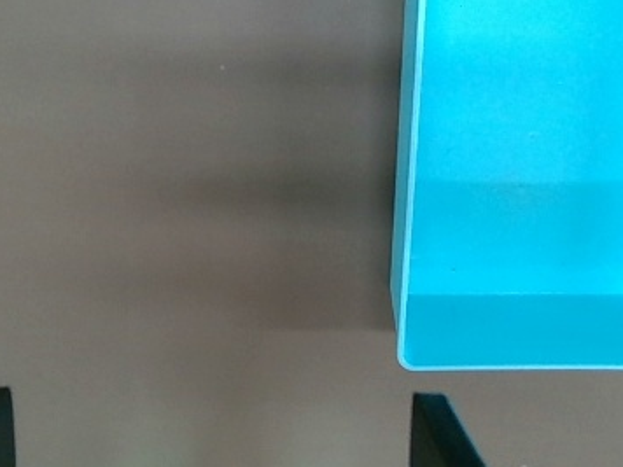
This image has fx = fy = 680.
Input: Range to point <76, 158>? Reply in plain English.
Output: The camera is 564 millimeters from point <76, 158>.
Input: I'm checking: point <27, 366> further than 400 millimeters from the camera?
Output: Yes
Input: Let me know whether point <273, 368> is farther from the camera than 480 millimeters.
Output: Yes
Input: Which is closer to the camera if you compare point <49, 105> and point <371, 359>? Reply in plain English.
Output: Point <49, 105>, by the look of it.
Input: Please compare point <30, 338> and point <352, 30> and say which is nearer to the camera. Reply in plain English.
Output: Point <352, 30> is closest.
